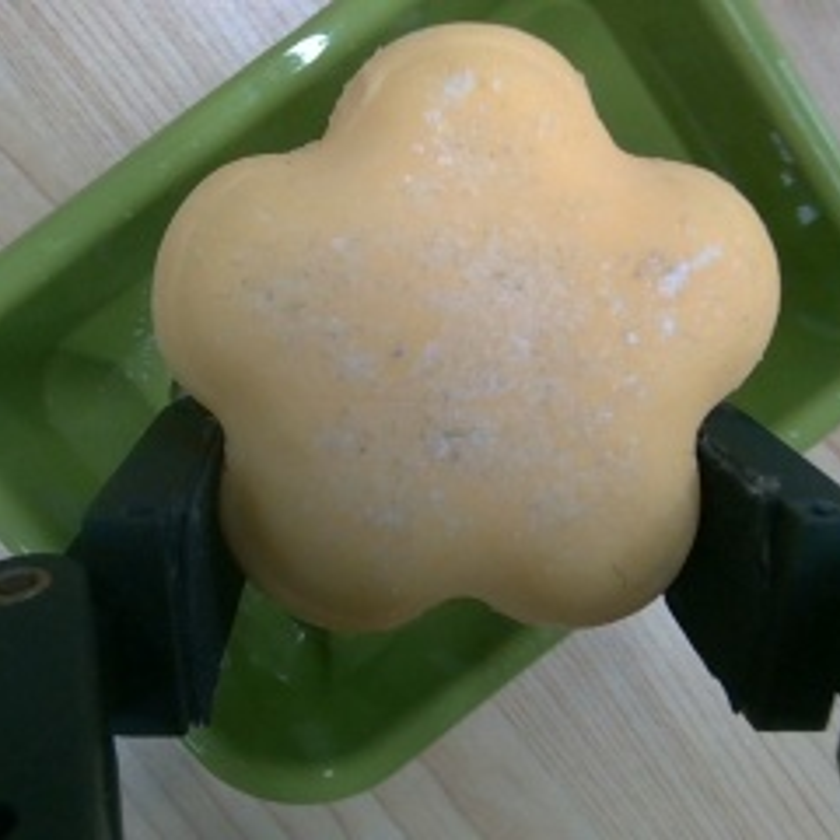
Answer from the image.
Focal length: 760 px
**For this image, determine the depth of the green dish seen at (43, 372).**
Approximately 11.6 centimetres.

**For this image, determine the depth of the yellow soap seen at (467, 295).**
Approximately 6.9 centimetres.

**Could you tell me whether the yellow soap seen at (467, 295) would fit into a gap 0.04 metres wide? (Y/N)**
N

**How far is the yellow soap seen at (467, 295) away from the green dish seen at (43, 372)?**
That's roughly 7.7 centimetres.

